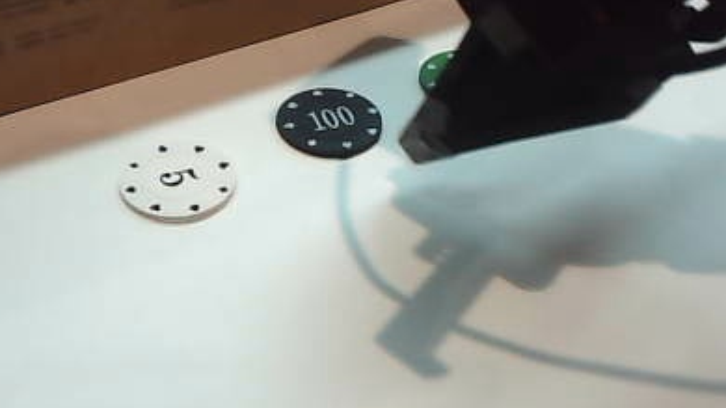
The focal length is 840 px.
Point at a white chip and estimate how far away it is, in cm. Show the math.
Location: (183, 181)
Opposite edges: (120, 182), (235, 182)
Size in the image = 235 - 120 = 115 px
Real size ≈ 3.8 cm
Depth = focal length × real size / size in the image = 840 × 3.8 / 115 = 27.8 cm
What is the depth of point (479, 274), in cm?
25.5
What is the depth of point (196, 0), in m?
0.317
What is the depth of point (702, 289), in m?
0.255
